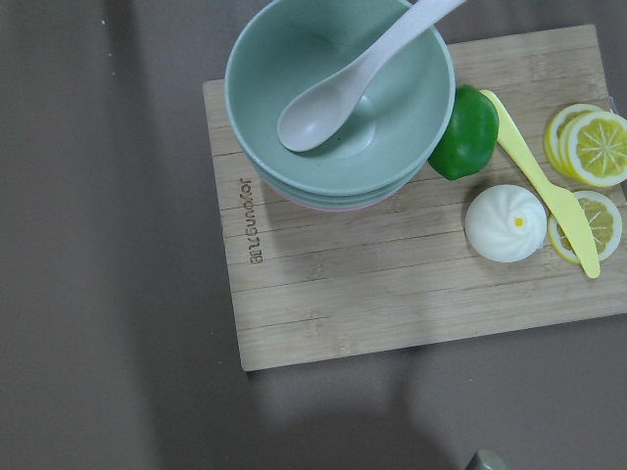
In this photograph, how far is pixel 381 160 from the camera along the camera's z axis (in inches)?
11.86

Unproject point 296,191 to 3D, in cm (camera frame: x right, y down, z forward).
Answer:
(-1.1, -2.6, 27.4)

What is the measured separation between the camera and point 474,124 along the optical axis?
32.5 cm

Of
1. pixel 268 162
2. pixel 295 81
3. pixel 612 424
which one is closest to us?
pixel 268 162

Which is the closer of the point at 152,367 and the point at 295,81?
the point at 295,81

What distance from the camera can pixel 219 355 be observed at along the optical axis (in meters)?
0.37

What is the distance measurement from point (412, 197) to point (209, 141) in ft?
0.58

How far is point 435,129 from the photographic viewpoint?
26.7 centimetres

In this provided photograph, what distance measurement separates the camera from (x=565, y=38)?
38.0 centimetres

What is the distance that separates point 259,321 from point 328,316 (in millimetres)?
56

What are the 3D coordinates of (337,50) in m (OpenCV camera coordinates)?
(0.016, -0.129, 0.320)

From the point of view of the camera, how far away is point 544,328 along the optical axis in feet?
1.22

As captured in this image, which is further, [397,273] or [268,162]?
[397,273]

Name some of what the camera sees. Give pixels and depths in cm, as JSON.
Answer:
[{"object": "wooden board", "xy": [391, 293], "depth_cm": 36.8}]

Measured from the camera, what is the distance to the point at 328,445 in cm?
36.8

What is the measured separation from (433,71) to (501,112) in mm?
115

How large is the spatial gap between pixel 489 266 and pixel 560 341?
3.35 inches

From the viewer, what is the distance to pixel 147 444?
36.9 centimetres
